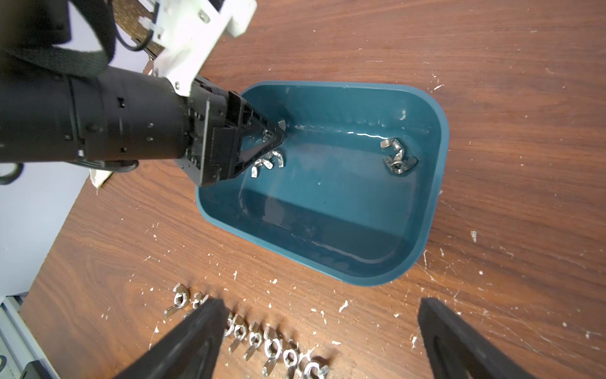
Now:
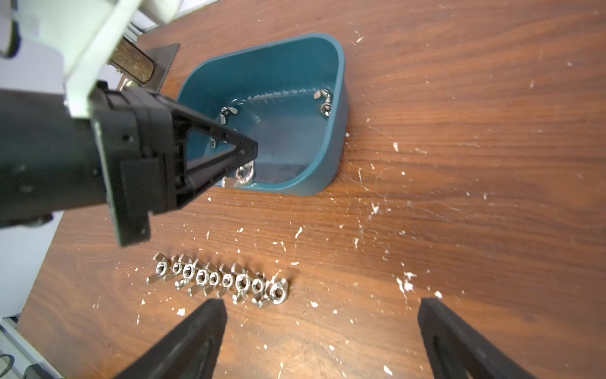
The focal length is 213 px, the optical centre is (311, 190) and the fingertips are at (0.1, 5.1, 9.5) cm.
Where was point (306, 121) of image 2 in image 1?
[370, 175]
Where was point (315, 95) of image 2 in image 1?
[382, 143]
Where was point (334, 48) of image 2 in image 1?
[434, 112]
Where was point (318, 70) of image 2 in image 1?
[395, 120]
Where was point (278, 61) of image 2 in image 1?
[349, 102]
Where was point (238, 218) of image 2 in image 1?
[272, 266]
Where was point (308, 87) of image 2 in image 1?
[375, 133]
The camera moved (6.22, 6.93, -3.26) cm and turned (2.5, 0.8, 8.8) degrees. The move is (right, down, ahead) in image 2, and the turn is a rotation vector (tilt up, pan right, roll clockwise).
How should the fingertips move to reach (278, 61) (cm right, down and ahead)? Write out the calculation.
In image 1: (349, 102)
Lens distortion: small
With the camera's turn undone = (349, 102) rotated by (-2.5, -0.8, -8.8) degrees = (332, 108)
Shift in x = 332 - 278 = 54 px
Pixels from centre = 332 - 311 = 21 px
Depth = (focal length * move right - pixels from centre * move ahead) / shift = (213 * 6.22 - 21 * (-3.26)) / 54 = (1324.86 - (-68.46)) / 54 = 1393.32 / 54 = 25.8 cm
Right of the camera ≈ -4.0 cm
Down from the camera ≈ -14.7 cm
From the fingertips = (right, down, depth) - fingertips = (-4.0, -14.7, 25.8) - (0.1, 5.1, 9.5) = (-4.1, -19.8, 16.3) cm
Between the fingers? no
